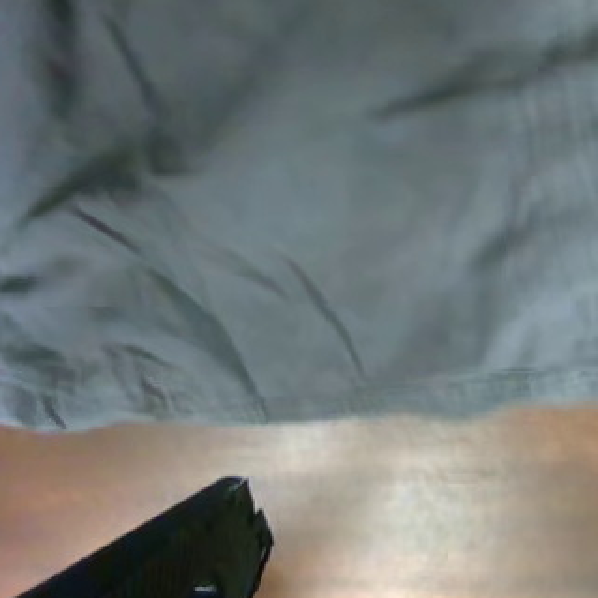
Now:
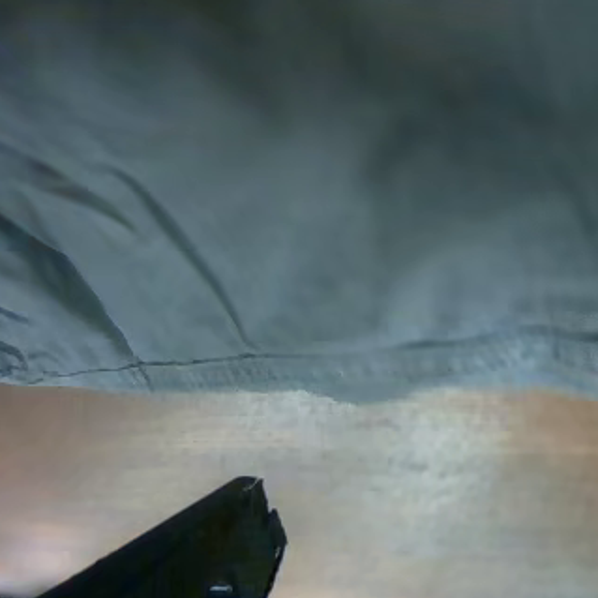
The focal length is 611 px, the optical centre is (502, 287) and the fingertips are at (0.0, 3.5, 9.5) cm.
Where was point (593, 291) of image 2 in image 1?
out of view
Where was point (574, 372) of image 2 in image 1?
out of view
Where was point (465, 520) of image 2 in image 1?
[523, 514]
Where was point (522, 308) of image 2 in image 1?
[580, 346]
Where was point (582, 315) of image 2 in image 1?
out of view
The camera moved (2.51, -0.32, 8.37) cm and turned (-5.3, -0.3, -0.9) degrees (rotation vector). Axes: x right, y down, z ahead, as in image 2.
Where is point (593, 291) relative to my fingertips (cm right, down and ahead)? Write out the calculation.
In image 1: out of view, so can't triangulate
Depth by eye ≈ 15.9 cm
Right of the camera = (x − centre x) × depth / focal length = (593 − 502) × 15.9 / 611 = 2.4 cm
Down from the camera = (y − centre y) × depth / focal length = (291 − 287) × 15.9 / 611 = 0.1 cm
Offset = (right, down, depth) − fingertips = (2.4, 0.1, 15.9) − (0.0, 3.5, 9.5) = (2.4, -3.4, 6.4) cm
Is that point where the fingertips would close? no
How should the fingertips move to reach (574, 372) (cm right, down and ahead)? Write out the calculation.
In image 1: out of view, so can't triangulate
Depth by eye ≈ 17.4 cm
Right of the camera = (x − centre x) × depth / focal length = (574 − 502) × 17.4 / 611 = 2.1 cm
Down from the camera = (y − centre y) × depth / focal length = (372 − 287) × 17.4 / 611 = 2.4 cm
Offset = (right, down, depth) − fingertips = (2.1, 2.4, 17.4) − (0.0, 3.5, 9.5) = (2.1, -1.1, 7.9) cm
Is that point where the fingertips would close? no
